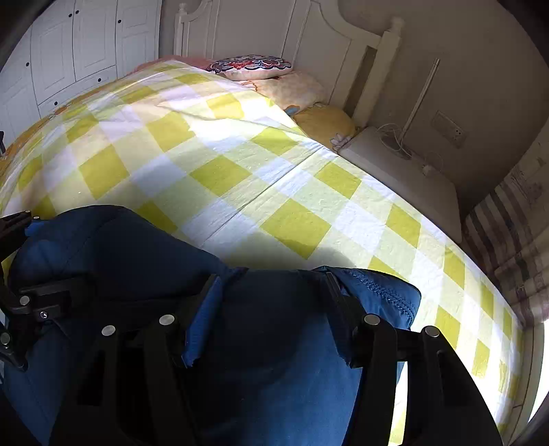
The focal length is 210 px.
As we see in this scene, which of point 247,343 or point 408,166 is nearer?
point 247,343

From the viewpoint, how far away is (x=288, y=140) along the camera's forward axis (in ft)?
1.039

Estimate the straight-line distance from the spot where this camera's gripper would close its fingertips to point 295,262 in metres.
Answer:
0.064

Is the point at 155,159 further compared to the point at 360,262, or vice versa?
the point at 155,159

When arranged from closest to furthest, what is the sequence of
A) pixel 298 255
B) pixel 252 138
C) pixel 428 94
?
1. pixel 298 255
2. pixel 252 138
3. pixel 428 94

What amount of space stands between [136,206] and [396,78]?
1026mm

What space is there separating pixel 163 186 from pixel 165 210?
0.037 metres

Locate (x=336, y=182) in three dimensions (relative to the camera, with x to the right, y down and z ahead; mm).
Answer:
(80, -59, 275)

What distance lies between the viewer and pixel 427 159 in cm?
78.1

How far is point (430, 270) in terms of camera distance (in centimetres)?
21.8

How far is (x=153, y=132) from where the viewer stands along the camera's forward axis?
0.770ft

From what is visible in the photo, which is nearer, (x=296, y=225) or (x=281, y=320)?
(x=281, y=320)

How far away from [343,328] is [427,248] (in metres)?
0.249

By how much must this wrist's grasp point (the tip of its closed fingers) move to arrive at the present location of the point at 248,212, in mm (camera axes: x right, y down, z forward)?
(-30, -51, 85)

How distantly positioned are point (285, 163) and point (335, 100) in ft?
2.719

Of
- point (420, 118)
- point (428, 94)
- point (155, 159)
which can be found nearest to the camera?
point (155, 159)

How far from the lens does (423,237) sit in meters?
0.252

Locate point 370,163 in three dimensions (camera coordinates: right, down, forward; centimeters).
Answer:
(30.6, -20.4, 62.3)

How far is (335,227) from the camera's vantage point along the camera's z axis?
0.226 meters

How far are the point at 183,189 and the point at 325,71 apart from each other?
0.960m

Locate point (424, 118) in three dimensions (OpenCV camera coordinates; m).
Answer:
(0.659, -0.482, 0.683)

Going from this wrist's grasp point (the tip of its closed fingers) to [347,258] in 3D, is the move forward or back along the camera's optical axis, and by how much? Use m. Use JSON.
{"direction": "forward", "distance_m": 0.075}

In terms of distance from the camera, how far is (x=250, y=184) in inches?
9.43

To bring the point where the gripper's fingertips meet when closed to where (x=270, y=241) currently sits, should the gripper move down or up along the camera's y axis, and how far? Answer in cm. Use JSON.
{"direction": "up", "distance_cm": 2.3}

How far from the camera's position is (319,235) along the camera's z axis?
0.707 feet

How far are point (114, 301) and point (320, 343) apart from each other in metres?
0.113

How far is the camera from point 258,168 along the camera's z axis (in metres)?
0.259
